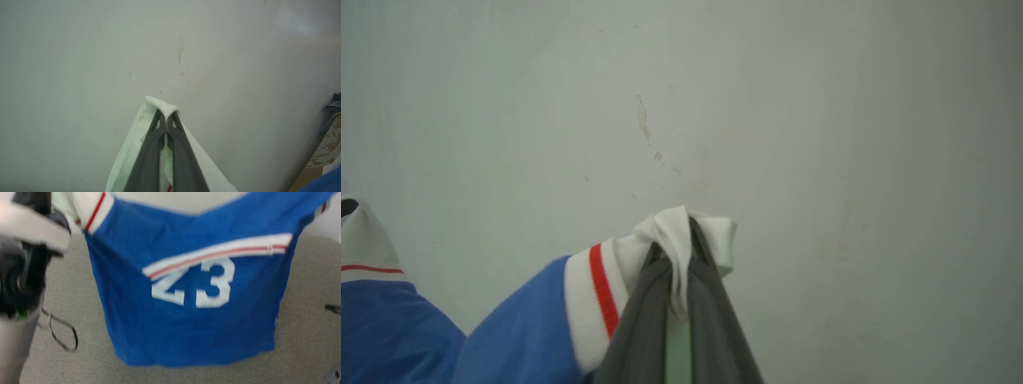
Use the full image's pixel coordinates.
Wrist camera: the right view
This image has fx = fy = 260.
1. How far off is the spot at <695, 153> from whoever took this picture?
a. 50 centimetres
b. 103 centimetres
a
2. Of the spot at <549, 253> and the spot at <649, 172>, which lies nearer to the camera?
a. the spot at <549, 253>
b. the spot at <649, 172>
b
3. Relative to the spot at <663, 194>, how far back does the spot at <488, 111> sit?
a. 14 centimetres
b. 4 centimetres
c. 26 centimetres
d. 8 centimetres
a
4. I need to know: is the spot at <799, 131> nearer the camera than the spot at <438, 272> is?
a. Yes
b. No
a
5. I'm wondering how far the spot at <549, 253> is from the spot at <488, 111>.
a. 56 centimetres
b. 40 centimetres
b
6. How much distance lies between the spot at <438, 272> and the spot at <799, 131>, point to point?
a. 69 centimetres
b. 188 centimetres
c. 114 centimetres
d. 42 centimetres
c
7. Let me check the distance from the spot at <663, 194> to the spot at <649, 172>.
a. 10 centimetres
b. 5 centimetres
b
